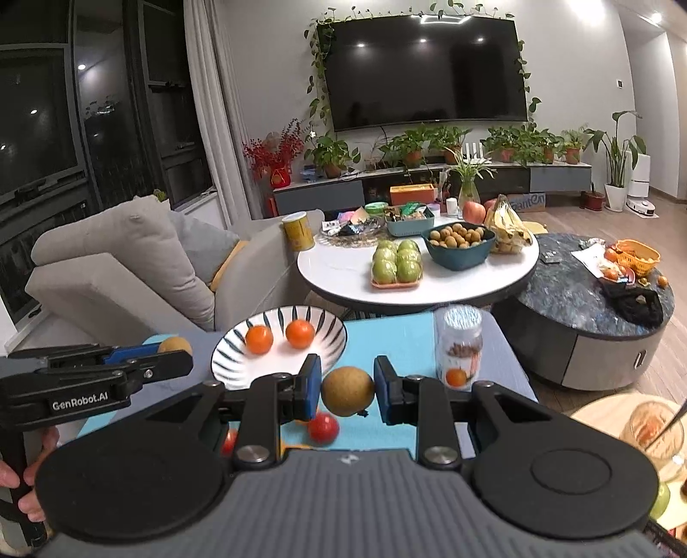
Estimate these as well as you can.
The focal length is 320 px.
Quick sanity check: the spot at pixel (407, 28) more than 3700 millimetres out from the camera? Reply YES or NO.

NO.

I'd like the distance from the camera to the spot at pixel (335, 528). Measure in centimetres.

Roughly 3.8 centimetres.

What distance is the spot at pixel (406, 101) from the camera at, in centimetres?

Roughly 216.1 centimetres.

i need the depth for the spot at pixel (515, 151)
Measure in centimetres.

Roughly 214.2 centimetres.

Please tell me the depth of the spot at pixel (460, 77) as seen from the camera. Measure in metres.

Roughly 2.015 metres.

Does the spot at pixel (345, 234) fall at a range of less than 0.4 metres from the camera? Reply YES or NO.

NO.

